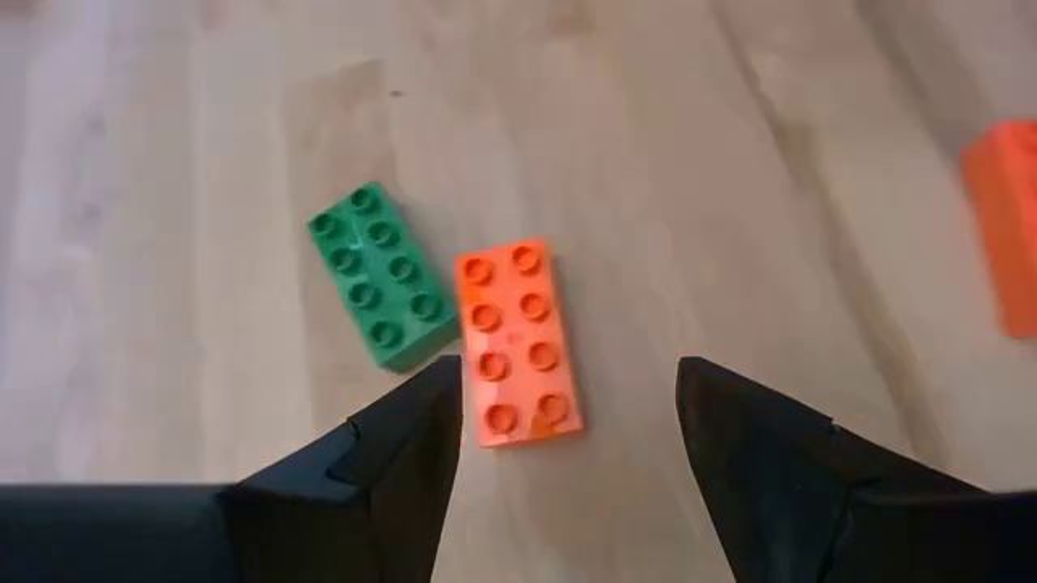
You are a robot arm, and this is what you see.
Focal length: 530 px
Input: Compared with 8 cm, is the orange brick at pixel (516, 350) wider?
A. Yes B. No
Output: B
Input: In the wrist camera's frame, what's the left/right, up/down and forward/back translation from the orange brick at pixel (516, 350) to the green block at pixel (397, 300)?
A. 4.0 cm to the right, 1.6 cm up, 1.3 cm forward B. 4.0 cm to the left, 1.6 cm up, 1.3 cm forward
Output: B
